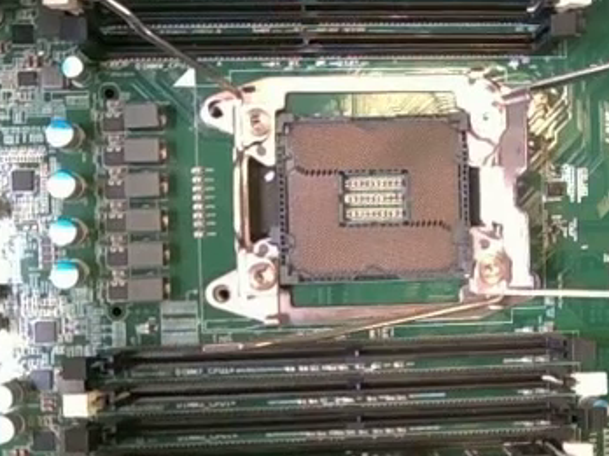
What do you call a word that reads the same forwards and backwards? A palindrome
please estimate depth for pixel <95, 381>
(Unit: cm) I'd say 20.8 centimeters.
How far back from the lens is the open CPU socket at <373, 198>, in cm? That's 21.5 centimeters.
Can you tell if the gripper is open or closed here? No, I can't make out any gripper jaws clearly enough in this photo to say.
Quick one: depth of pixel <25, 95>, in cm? Its depth is about 21.9 centimeters.
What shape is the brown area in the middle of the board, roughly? It's roughly square, with a small rectangular cutout in the center.
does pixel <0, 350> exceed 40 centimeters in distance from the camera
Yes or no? No
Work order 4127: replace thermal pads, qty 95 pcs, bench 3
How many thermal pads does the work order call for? It calls for 95 pcs.
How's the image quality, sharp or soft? It's a bit soft and low-res, with bright glare on some of the metal.
